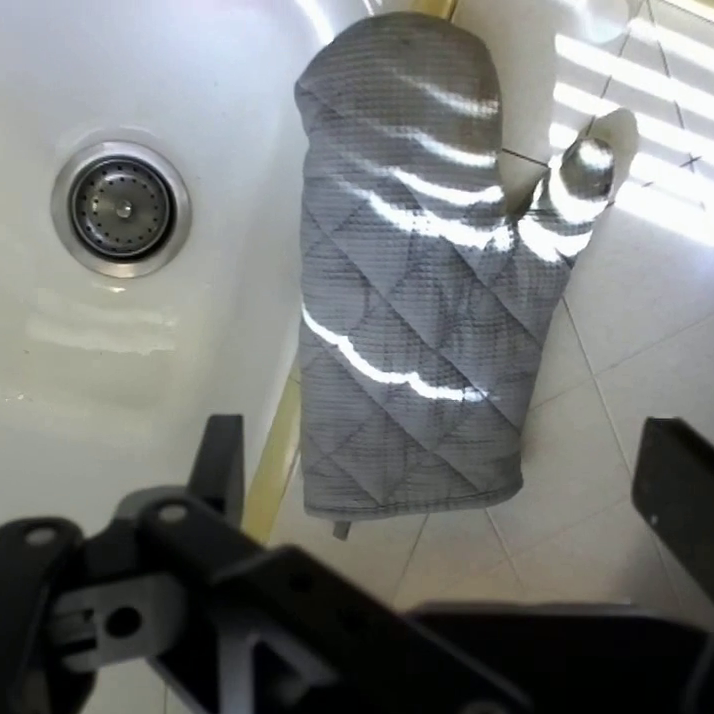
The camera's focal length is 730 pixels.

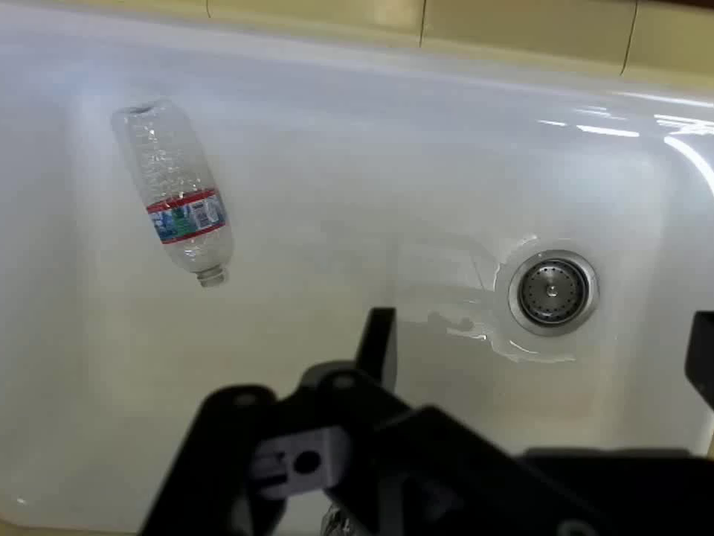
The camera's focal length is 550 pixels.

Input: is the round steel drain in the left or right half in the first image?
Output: left
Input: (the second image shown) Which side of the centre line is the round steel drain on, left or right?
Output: right
